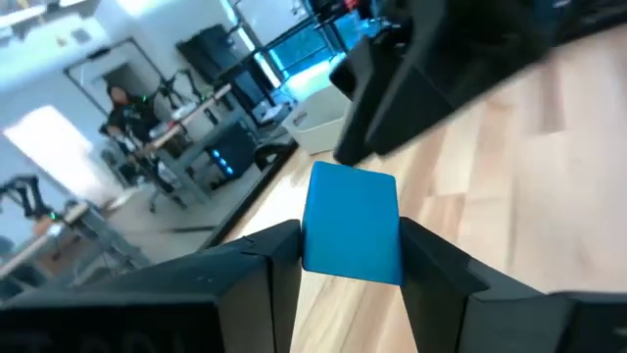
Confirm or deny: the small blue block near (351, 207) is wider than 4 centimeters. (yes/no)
No.
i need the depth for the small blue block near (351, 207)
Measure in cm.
Around 10.0 centimeters.
